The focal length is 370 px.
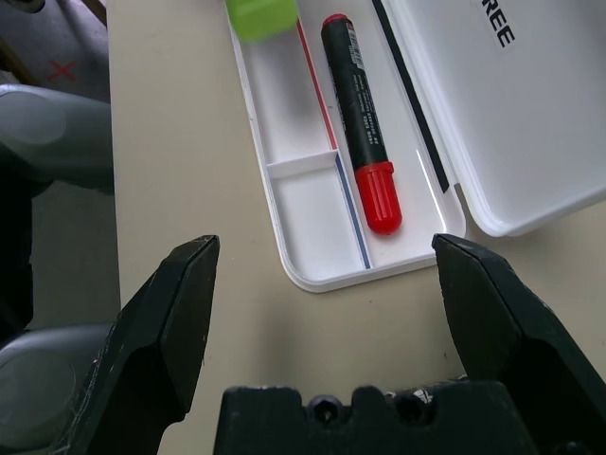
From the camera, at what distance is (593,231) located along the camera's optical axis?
180 mm

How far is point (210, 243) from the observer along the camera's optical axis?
0.112 m

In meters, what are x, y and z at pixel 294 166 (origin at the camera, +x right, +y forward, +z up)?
(-0.001, 0.186, 0.030)

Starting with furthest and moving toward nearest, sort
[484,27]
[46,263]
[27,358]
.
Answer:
1. [46,263]
2. [27,358]
3. [484,27]

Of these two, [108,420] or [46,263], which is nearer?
[108,420]

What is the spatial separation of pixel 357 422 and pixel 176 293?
0.050m

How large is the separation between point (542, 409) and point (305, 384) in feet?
0.351

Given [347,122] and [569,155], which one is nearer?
[569,155]

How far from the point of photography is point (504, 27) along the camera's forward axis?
0.475 ft

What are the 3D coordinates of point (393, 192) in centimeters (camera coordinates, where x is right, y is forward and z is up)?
(4.6, 17.7, 1.7)

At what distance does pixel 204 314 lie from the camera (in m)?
0.106

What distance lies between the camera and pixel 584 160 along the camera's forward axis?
120 millimetres

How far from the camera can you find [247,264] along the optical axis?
18.2 centimetres

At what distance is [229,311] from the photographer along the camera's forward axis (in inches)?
6.91

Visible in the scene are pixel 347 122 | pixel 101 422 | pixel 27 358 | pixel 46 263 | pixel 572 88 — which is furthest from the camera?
pixel 46 263

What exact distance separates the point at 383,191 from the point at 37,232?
3.732 ft

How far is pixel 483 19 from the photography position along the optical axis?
0.154 m

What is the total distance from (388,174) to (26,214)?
0.354 metres

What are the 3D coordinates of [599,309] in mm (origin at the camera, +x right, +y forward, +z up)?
(138, 168, -37)

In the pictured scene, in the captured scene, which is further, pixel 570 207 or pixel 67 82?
pixel 67 82

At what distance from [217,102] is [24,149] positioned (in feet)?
0.781

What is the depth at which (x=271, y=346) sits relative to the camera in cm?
17.1

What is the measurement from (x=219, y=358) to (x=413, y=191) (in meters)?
0.122
